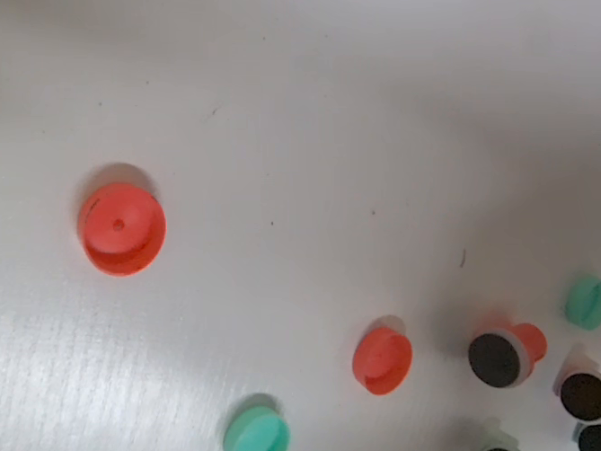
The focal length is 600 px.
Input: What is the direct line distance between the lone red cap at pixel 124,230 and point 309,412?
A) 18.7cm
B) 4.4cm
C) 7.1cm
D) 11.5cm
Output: D)
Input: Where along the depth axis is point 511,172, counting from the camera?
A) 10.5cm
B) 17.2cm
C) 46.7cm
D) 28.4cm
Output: D)
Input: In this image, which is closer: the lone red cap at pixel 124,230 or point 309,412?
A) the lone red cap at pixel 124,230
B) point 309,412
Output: A)
